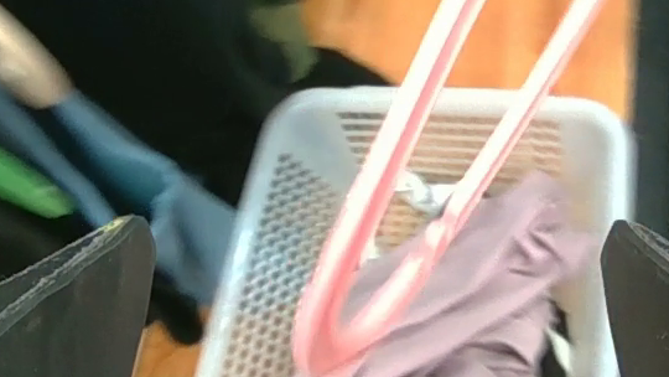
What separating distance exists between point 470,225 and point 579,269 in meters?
0.08

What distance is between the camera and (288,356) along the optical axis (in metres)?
0.61

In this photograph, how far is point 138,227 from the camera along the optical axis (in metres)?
0.14

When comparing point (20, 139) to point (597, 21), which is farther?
point (597, 21)

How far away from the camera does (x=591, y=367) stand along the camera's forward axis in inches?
19.25

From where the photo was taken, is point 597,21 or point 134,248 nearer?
point 134,248

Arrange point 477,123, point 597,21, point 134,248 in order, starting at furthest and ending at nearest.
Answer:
1. point 597,21
2. point 477,123
3. point 134,248

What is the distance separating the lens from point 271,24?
678mm

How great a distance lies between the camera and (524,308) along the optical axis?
530mm

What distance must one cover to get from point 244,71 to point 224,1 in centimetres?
6.1

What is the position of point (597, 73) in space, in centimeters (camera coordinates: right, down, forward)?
(22.3, -9.7, 66.4)

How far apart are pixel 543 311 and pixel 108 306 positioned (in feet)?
1.46

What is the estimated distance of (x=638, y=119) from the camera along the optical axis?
2.094 ft

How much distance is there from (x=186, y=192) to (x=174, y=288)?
6.2 centimetres

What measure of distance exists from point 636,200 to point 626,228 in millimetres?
512

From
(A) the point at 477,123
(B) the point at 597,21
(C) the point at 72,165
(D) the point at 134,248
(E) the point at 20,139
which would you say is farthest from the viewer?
(B) the point at 597,21

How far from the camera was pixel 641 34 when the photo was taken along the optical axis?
667 mm

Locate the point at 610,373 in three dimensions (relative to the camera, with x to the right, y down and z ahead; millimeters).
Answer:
(161, 108, 466)

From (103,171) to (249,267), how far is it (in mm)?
207

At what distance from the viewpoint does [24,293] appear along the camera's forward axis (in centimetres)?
10.8

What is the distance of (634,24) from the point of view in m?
0.67

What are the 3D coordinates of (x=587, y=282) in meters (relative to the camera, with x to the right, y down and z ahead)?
(0.172, 0.063, 0.539)

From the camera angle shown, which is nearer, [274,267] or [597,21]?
[274,267]
